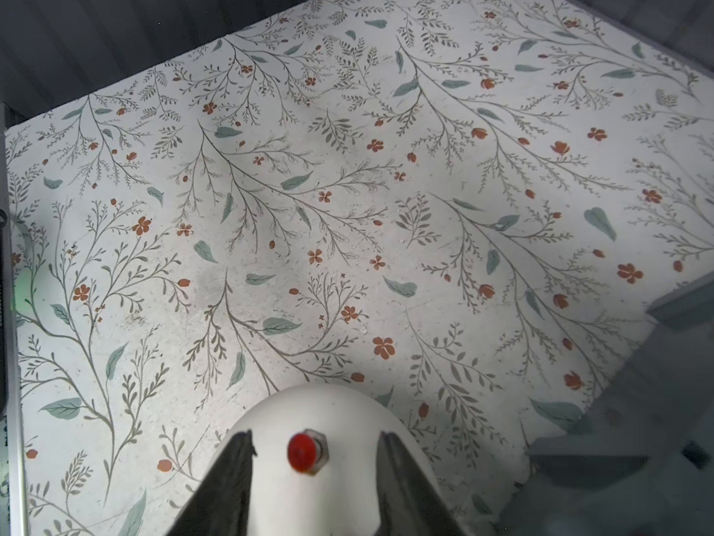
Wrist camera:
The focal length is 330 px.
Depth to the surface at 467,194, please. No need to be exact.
about 32 cm
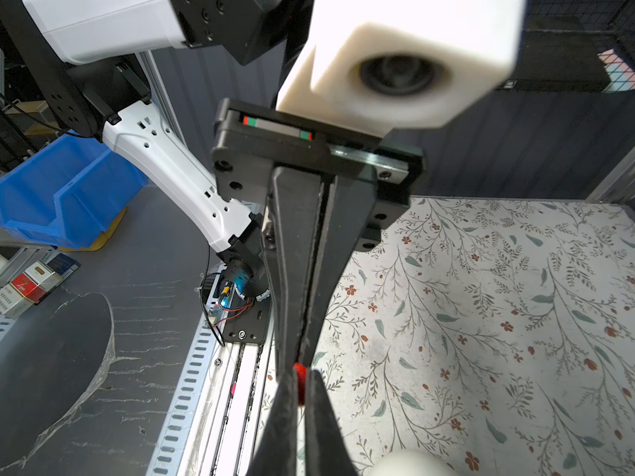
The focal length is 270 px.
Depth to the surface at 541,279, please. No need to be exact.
about 50 cm
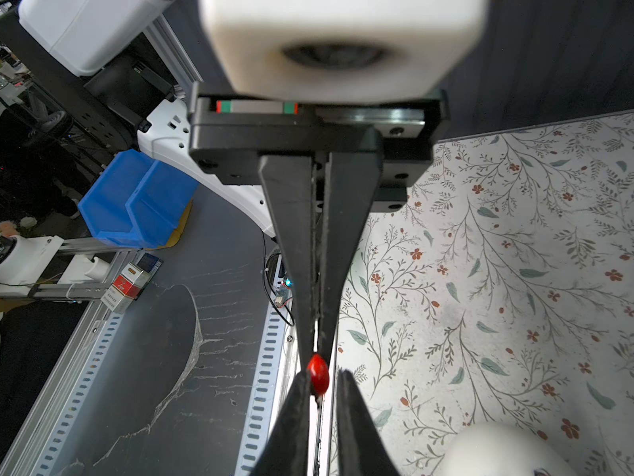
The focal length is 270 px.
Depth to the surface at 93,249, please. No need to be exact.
about 72 cm
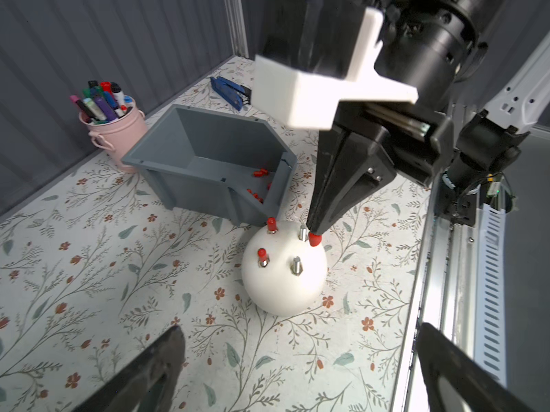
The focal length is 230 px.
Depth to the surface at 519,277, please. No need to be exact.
about 35 cm
